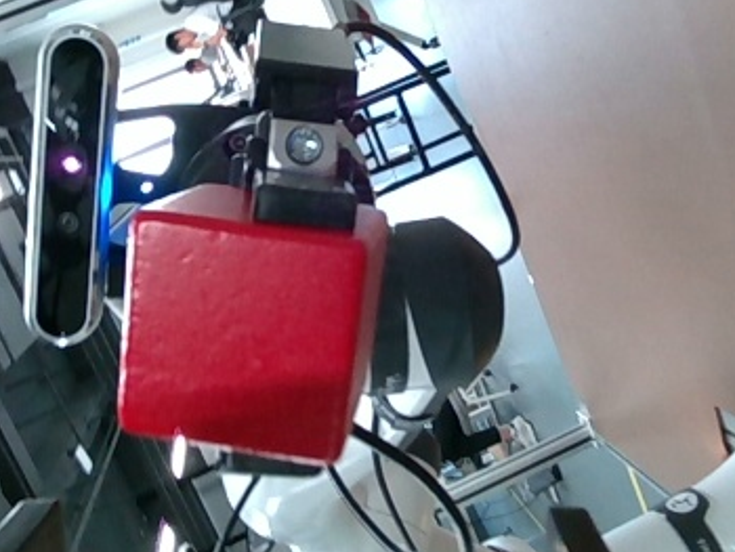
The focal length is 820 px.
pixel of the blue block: No blue block visible
estimated depth of the spot at pixel [15, 523]: 14cm
block position in the image: [246, 320]
